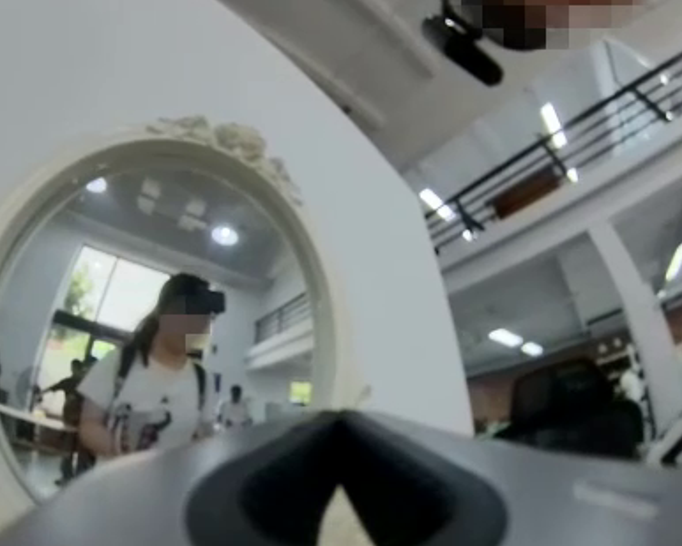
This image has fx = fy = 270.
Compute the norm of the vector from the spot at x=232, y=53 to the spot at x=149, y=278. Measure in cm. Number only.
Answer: 75.4
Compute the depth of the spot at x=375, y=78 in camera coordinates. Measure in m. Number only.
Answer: 4.187
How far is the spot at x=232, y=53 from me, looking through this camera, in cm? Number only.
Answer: 64.3
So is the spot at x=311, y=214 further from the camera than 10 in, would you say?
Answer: Yes
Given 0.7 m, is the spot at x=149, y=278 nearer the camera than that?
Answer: Yes
